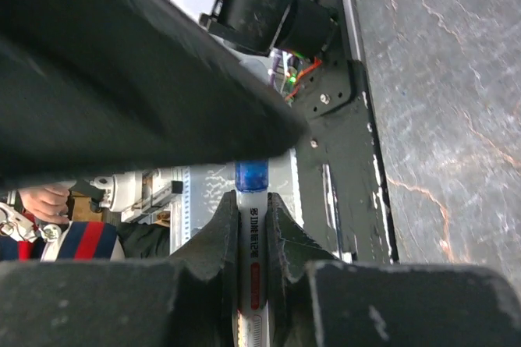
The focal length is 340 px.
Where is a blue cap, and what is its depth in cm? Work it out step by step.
Pixel: (252, 171)
Opposite edges: (235, 175), (267, 175)
Span in the image = 267 - 235 = 32 px
Actual span ≈ 1.0 cm
Depth = focal length * actual span / span in the image = 340 * 1.0 / 32 = 10.6 cm
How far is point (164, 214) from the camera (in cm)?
88.3
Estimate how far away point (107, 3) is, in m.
0.070
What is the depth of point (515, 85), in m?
0.237
